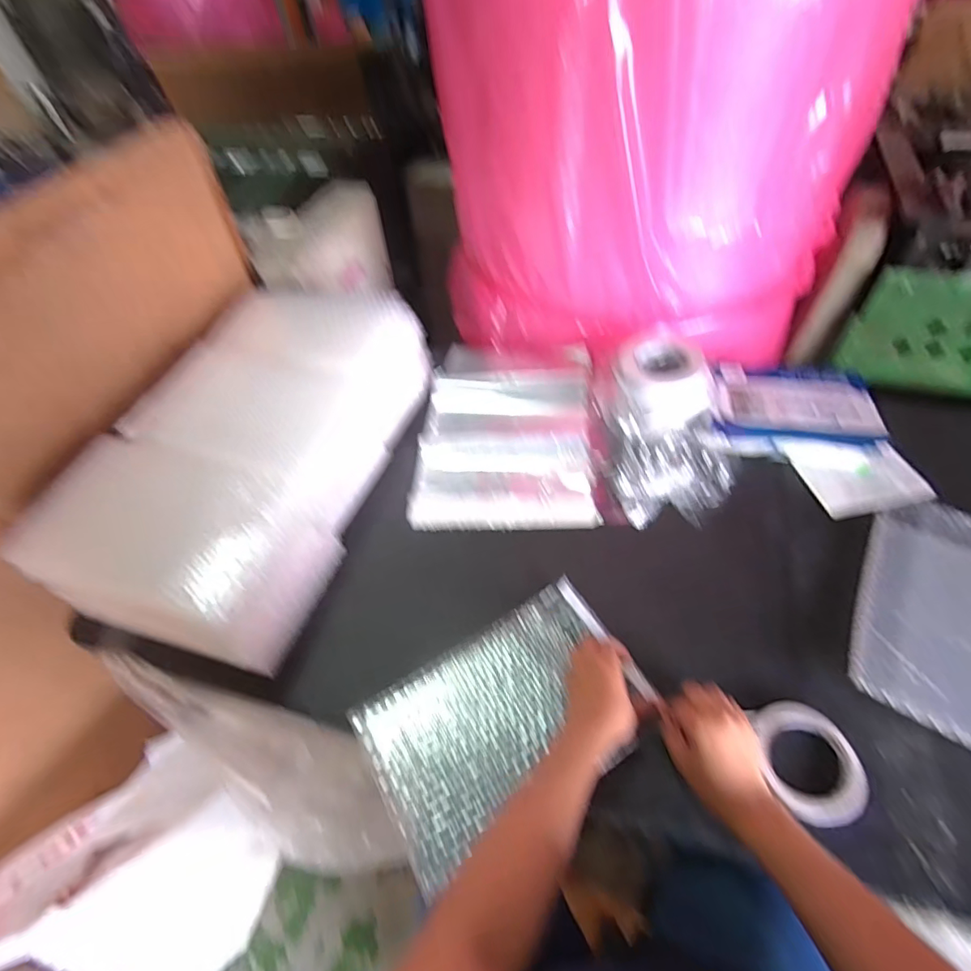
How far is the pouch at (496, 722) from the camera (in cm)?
56.0
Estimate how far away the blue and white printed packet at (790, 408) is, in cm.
77.6
